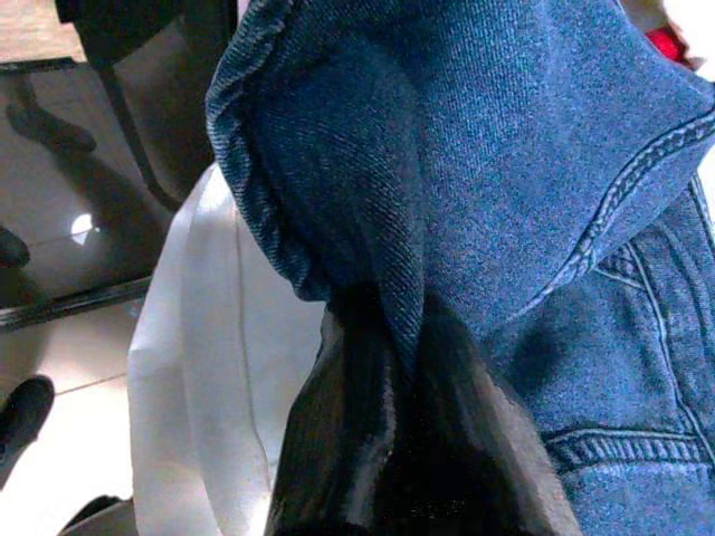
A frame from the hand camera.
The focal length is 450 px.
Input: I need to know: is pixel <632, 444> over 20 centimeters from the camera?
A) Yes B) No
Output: B) No
